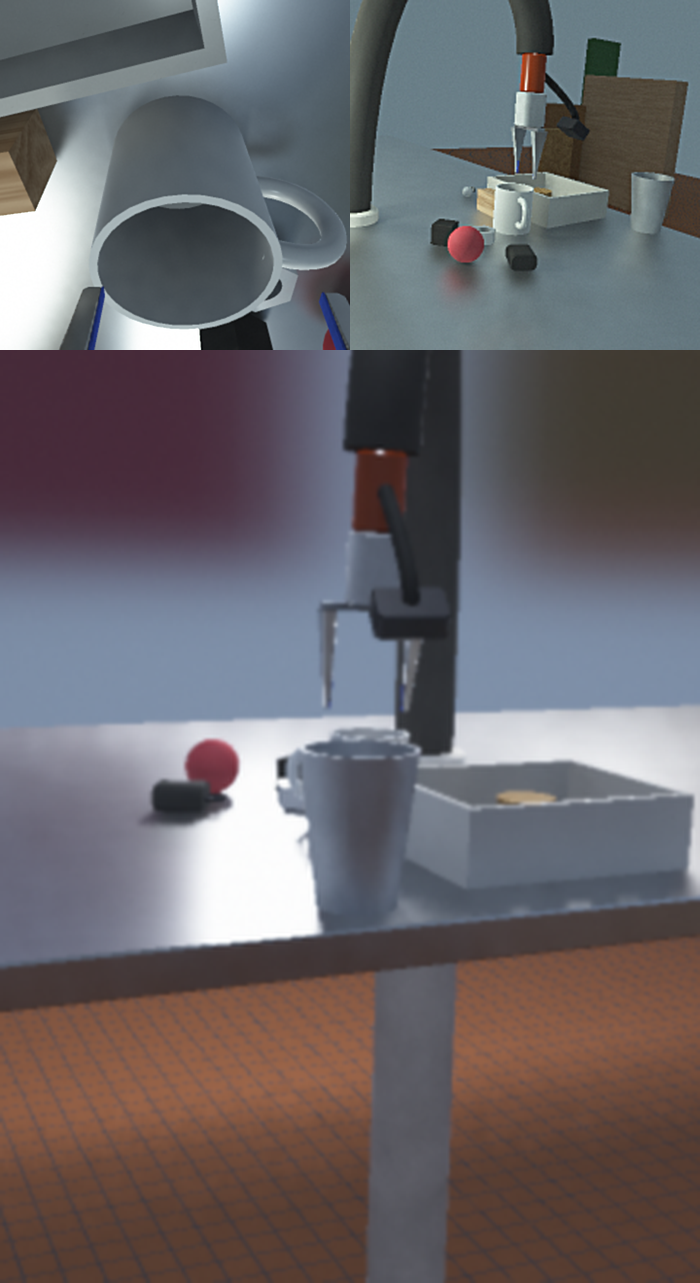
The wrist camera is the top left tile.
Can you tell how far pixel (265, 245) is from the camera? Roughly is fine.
Its depth is about 15 centimeters.
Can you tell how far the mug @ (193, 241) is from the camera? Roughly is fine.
Its depth is about 20 centimeters.
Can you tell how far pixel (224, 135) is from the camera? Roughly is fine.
Its depth is about 16 centimeters.
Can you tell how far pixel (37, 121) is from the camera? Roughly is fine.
Its depth is about 19 centimeters.
